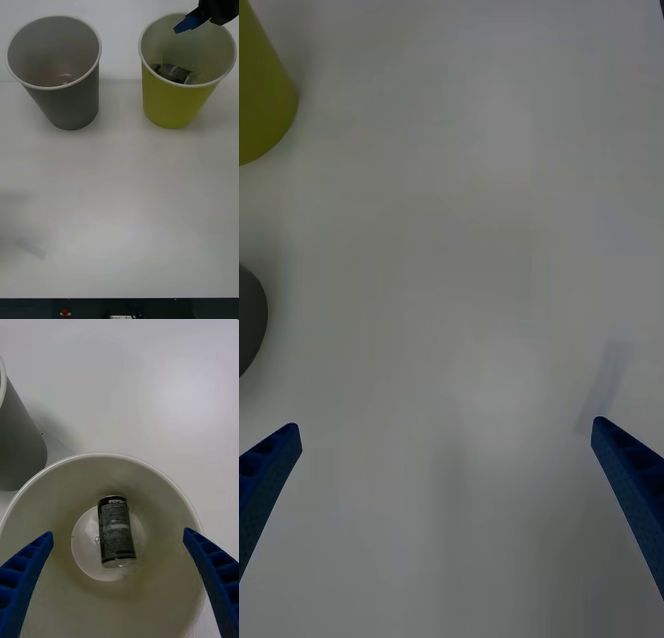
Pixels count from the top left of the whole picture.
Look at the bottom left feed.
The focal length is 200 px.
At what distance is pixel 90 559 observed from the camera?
0.369 m

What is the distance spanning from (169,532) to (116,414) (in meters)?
0.328

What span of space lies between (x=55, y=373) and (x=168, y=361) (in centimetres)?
30.0

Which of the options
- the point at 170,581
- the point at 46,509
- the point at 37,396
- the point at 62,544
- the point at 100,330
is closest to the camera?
the point at 170,581

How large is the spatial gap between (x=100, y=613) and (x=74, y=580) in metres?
0.076

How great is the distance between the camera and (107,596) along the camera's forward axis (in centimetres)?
29.3

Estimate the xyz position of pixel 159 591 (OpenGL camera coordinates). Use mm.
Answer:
(52, -136, -239)

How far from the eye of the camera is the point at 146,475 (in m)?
0.219

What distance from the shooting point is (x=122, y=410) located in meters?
0.480

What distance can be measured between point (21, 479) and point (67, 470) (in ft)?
0.677

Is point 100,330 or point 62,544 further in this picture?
point 100,330

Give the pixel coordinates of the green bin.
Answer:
(164,483)

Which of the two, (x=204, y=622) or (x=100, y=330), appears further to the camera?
(x=100, y=330)

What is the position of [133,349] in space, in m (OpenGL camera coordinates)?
(0.043, 0.355, -0.528)

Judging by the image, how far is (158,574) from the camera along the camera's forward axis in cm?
26.1

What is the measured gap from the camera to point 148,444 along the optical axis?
459mm

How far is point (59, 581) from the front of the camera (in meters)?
0.278

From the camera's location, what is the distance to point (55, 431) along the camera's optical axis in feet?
1.522
